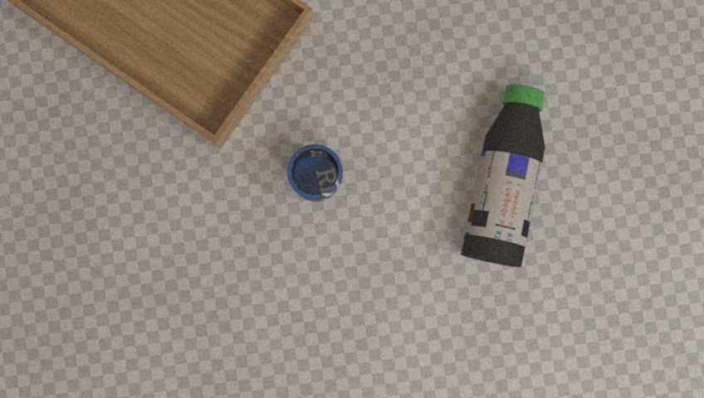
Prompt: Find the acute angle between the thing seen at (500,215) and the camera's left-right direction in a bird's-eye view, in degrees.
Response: 78 degrees.

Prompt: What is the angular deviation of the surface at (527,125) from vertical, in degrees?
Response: 66 degrees.

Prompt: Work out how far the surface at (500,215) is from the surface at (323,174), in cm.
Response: 13.6 centimeters.

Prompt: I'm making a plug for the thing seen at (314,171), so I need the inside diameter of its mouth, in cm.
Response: 3.4 centimeters.

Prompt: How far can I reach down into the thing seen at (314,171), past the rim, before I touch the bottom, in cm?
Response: 3.1 centimeters.

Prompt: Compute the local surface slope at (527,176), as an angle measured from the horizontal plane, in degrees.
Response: 30 degrees.

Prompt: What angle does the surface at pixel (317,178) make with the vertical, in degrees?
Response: 90 degrees.

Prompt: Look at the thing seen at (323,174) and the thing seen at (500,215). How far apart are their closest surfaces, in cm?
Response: 9.6 centimeters.

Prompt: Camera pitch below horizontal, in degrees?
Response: 85 degrees.

